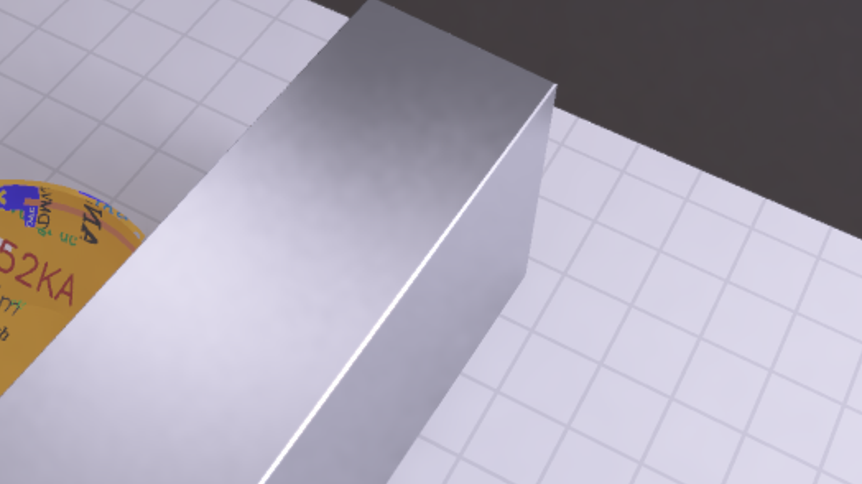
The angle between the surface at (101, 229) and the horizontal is 53°.
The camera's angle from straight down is 33°.
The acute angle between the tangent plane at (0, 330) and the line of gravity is 90°.
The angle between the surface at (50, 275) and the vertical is 54°.
